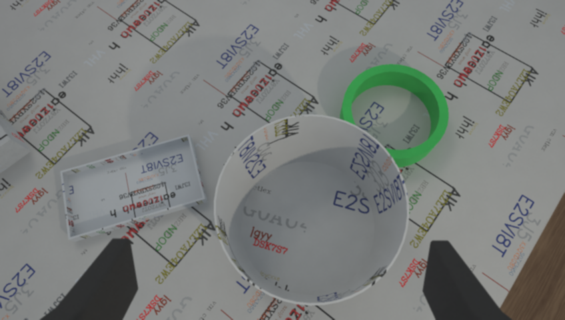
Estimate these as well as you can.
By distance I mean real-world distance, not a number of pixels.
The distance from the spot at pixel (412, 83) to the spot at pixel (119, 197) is 28.3cm.
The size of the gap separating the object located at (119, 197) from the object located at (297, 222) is 3.0cm.
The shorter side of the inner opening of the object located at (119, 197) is 6.0cm.
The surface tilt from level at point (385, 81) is 90 degrees.
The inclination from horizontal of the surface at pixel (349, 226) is 0 degrees.
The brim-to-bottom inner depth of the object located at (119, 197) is 0.9cm.
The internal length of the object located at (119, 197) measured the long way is 11.4cm.
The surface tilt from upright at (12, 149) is 0 degrees.
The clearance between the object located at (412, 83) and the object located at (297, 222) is 1.7cm.
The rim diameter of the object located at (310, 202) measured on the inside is 12.7cm.
